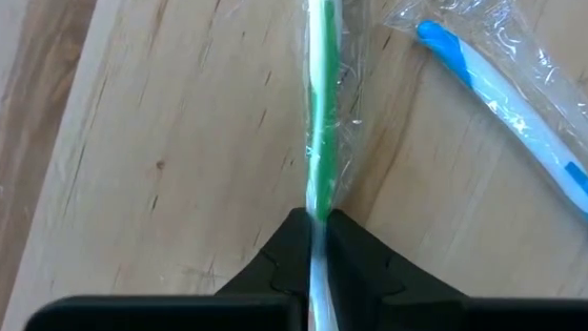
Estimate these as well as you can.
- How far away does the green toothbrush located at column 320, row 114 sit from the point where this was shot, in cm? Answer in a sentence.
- The range from the camera to the green toothbrush located at column 320, row 114 is 9.7 cm.
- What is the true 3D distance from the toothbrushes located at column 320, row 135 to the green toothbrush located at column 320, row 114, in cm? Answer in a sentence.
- Going straight from the toothbrushes located at column 320, row 135 to the green toothbrush located at column 320, row 114 covers 0.6 cm.
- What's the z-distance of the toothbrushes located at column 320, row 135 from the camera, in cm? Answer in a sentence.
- The toothbrushes located at column 320, row 135 lie at roughly 9.8 cm from the camera.
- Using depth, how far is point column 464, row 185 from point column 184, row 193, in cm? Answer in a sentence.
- The direct distance between point column 464, row 185 and point column 184, row 193 works out to 8.6 cm.
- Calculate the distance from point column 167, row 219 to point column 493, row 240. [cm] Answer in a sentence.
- distance from point column 167, row 219 to point column 493, row 240 is roughly 10.4 cm
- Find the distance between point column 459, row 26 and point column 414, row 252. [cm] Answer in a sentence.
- From point column 459, row 26 to point column 414, row 252 it is 6.9 cm.
